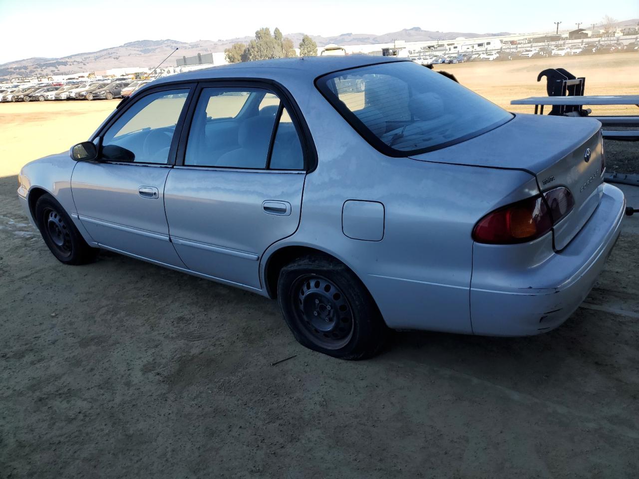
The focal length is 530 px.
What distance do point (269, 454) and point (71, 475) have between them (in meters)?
0.91

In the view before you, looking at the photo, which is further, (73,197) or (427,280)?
(73,197)

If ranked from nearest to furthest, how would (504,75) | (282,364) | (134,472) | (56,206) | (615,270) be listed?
(134,472)
(282,364)
(615,270)
(56,206)
(504,75)

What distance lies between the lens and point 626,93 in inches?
621

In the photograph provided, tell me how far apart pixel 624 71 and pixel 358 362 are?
30546mm

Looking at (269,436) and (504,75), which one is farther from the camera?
(504,75)

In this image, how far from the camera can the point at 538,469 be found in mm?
2188

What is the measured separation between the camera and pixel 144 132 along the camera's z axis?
154 inches

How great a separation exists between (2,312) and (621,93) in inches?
686

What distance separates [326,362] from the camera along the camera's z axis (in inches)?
122

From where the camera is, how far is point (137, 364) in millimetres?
3268

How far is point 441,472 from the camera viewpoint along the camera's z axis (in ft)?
7.31

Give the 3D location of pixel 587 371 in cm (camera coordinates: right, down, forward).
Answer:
(140, 69, 278)

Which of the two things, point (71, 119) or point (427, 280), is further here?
point (71, 119)

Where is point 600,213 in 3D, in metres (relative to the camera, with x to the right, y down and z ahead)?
(1.54, -0.14, 2.92)

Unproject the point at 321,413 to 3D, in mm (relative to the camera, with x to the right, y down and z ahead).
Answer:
(11, 876, 2676)

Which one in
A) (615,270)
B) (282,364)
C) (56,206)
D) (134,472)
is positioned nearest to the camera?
(134,472)

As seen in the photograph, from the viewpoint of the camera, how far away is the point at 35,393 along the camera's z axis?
10.1 feet

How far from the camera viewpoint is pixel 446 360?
3.02 meters

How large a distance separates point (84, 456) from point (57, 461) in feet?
0.41

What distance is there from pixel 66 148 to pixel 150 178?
1104 centimetres

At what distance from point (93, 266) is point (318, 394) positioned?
300 cm

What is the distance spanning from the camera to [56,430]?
274cm
